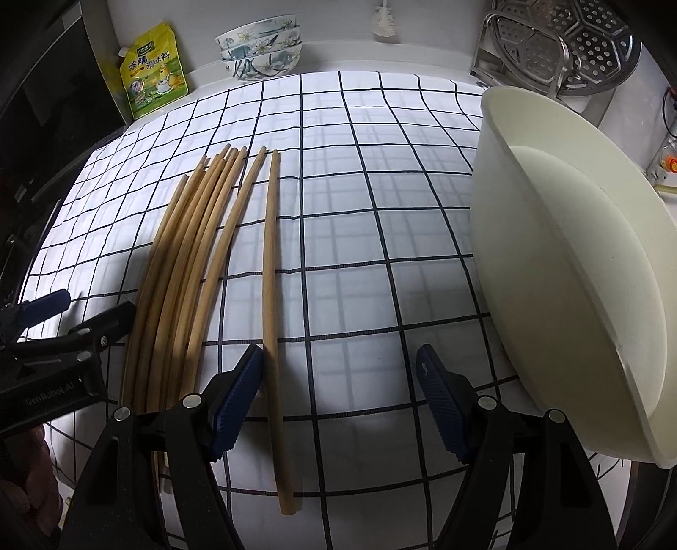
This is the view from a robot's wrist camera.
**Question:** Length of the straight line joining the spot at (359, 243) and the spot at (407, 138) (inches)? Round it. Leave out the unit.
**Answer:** 5

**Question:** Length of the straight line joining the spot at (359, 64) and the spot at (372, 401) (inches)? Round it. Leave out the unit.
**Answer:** 19

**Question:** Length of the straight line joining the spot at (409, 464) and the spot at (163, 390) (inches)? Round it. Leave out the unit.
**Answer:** 5

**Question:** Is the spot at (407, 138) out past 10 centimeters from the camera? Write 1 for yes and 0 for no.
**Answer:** 1

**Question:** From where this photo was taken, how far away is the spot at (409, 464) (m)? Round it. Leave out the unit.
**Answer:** 0.10

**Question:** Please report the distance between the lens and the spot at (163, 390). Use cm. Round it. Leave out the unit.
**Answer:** 11

